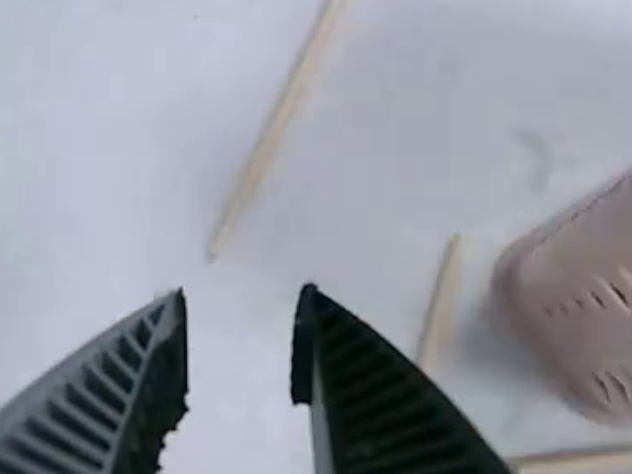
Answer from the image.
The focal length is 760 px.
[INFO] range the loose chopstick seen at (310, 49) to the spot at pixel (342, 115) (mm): 30
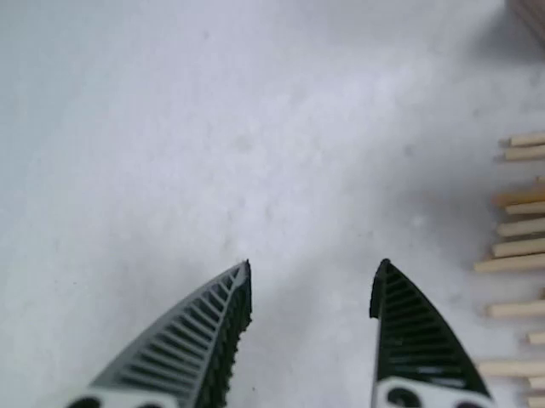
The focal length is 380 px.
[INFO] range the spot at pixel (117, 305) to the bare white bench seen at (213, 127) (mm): 110
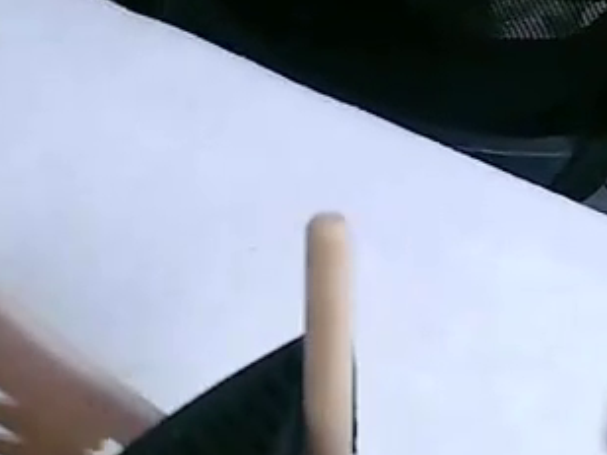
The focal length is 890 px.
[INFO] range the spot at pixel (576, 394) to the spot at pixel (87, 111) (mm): 203
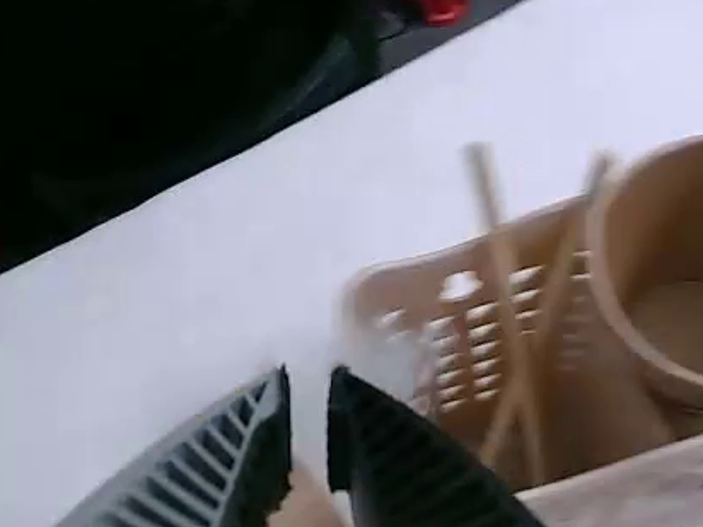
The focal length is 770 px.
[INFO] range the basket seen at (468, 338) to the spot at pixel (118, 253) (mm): 243
